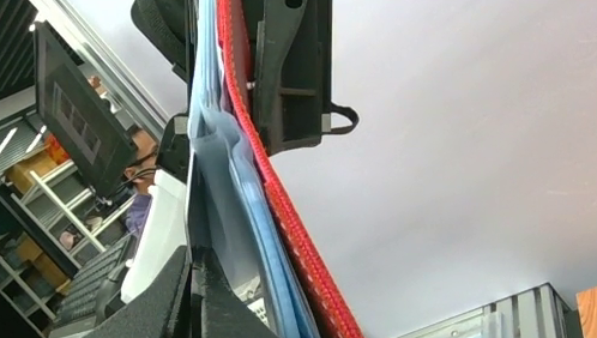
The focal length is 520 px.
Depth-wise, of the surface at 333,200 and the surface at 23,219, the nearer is the surface at 333,200.
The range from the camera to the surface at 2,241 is 3.90 m.
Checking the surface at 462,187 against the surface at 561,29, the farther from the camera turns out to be the surface at 462,187.
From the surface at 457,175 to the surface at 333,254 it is 0.22 m.
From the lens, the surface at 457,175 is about 0.69 m away.
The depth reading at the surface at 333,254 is 0.79 m.
